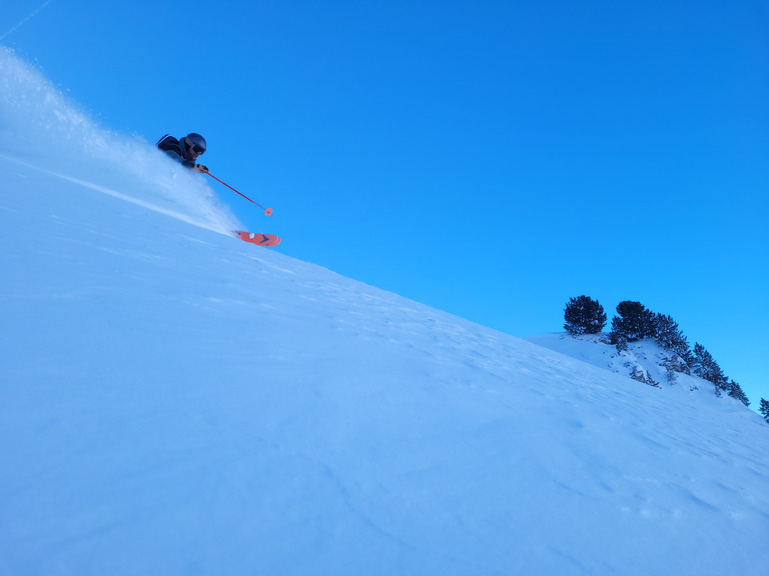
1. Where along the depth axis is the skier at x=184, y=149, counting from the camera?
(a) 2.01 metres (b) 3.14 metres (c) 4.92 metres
(c) 4.92 metres
